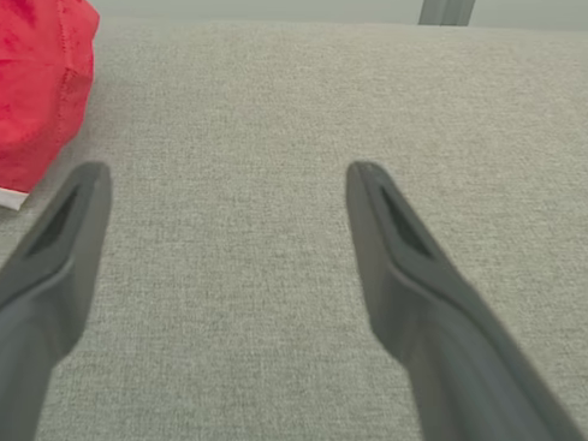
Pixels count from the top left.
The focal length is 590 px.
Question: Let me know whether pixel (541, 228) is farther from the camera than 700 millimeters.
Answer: Nope.

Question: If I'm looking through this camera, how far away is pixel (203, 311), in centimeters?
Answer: 24.9 centimeters.

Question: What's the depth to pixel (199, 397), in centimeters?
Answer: 22.4 centimeters.

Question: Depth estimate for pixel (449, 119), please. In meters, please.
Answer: 0.375 meters.

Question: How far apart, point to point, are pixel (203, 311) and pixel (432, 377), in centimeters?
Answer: 18.0 centimeters.

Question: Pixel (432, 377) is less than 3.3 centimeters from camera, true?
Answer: Nope.

